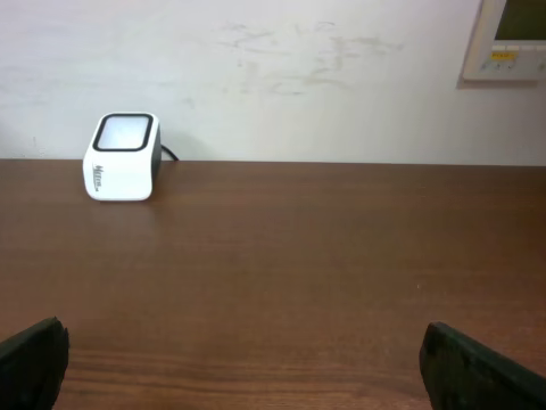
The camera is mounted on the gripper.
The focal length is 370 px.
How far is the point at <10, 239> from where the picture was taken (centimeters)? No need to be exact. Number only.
40
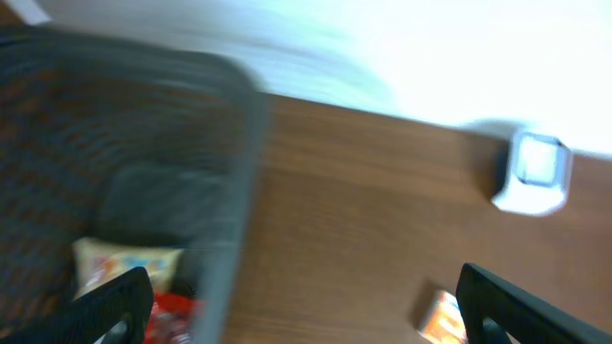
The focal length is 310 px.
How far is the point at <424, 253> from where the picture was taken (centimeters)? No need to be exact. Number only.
52
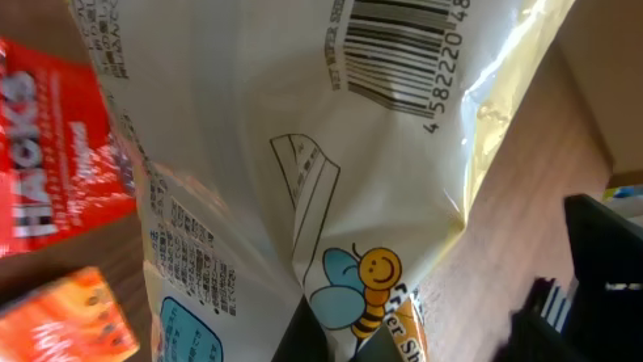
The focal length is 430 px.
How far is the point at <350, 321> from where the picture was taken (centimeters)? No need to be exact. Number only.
7
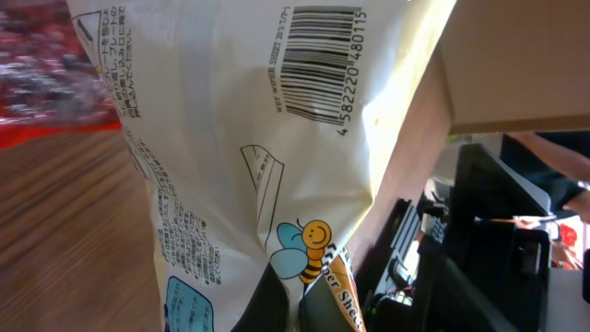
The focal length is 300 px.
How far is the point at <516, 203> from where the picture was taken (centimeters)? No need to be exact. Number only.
22
